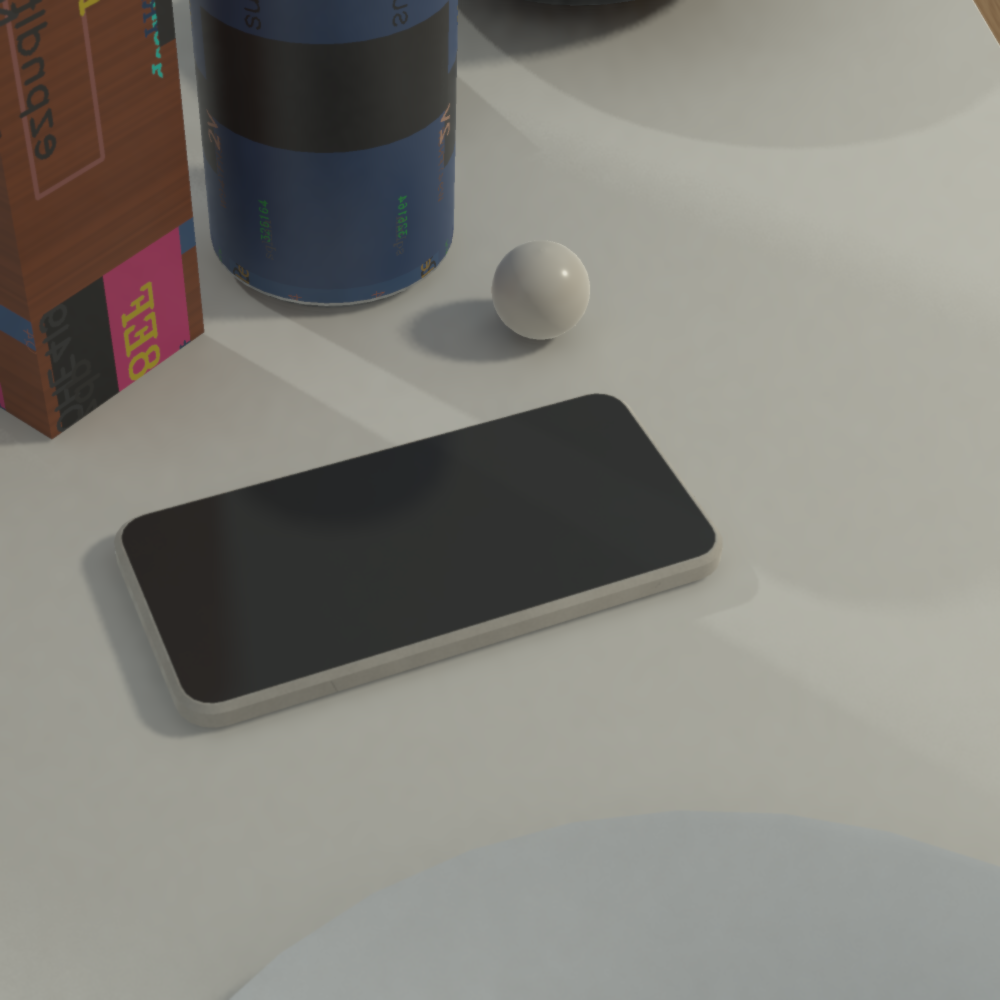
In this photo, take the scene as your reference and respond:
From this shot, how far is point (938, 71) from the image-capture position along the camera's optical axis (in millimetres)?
671

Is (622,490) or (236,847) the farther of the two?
(622,490)

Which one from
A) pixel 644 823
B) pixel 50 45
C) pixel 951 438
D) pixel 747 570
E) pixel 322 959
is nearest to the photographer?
pixel 322 959

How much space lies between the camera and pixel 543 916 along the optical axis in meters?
0.402

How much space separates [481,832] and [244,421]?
0.151 metres

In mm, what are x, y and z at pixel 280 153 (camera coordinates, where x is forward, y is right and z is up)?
(526, -60, 95)

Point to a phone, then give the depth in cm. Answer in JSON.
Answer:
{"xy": [409, 556], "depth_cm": 48.5}

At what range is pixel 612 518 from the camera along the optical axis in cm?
49.7

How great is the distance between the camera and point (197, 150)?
62.3 cm

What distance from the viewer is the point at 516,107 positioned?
646mm

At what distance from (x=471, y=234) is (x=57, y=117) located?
0.532ft

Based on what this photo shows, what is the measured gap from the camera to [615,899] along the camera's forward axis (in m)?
0.406

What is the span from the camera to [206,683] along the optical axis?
1.487 feet

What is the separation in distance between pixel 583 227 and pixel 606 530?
0.141m

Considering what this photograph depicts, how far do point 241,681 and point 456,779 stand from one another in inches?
2.21

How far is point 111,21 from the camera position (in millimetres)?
467

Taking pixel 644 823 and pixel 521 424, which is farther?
pixel 521 424

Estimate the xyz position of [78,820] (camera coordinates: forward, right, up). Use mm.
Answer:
(434, -95, -72)
